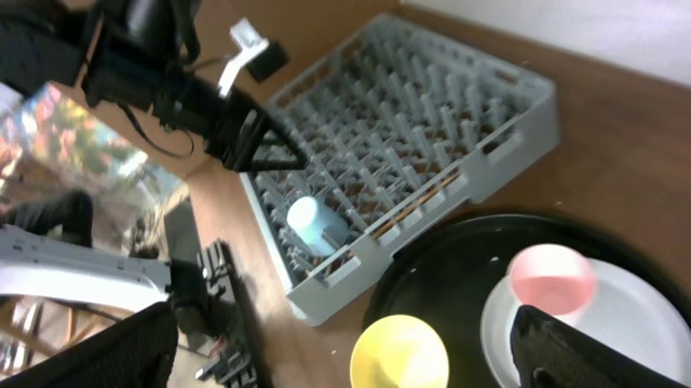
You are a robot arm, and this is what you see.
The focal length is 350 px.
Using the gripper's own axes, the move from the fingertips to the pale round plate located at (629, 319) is 304 millimeters right, 204 millimeters down and 210 millimeters forward.
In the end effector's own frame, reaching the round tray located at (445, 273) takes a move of 142 millimeters right, 236 millimeters down and 330 millimeters forward.
